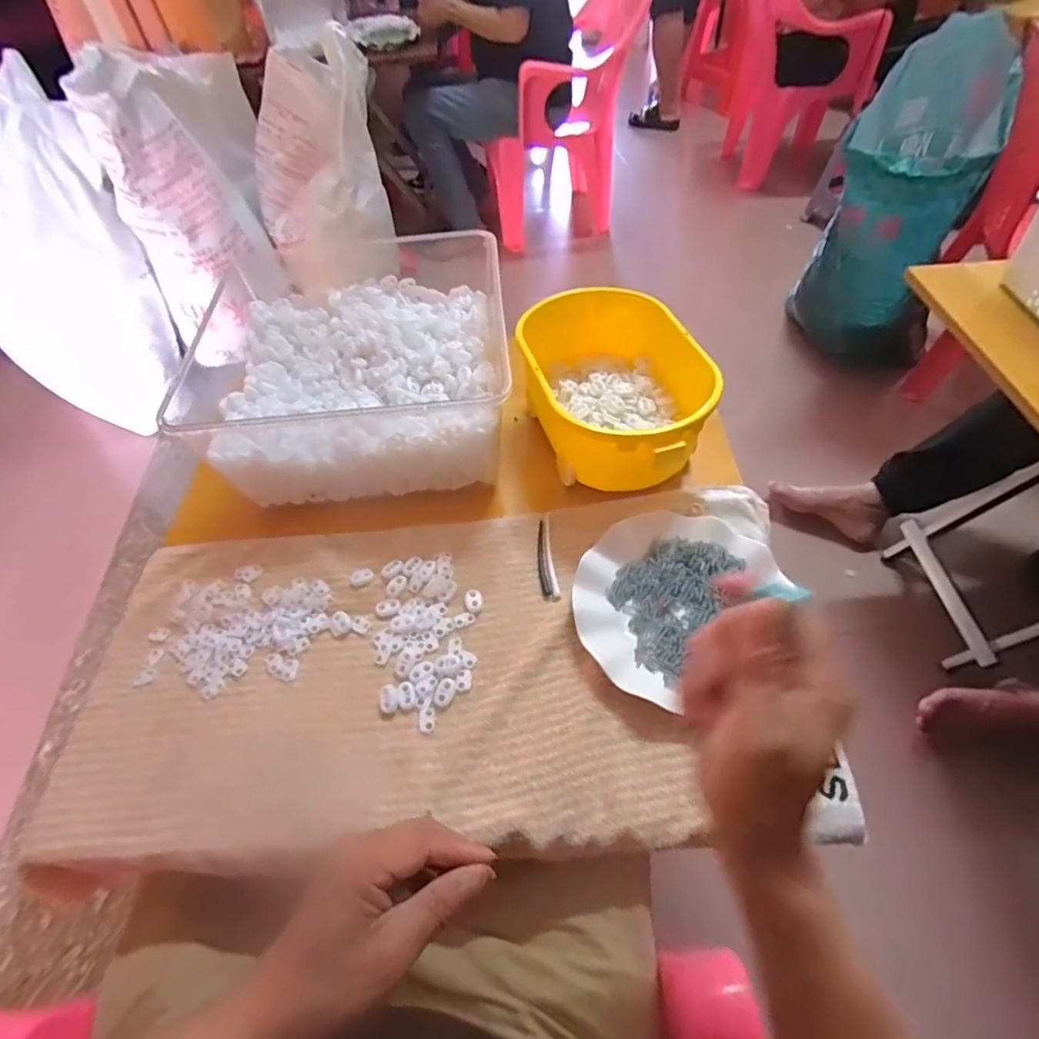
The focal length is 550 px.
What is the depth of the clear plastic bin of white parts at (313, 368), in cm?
58.8
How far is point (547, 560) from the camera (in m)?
0.522
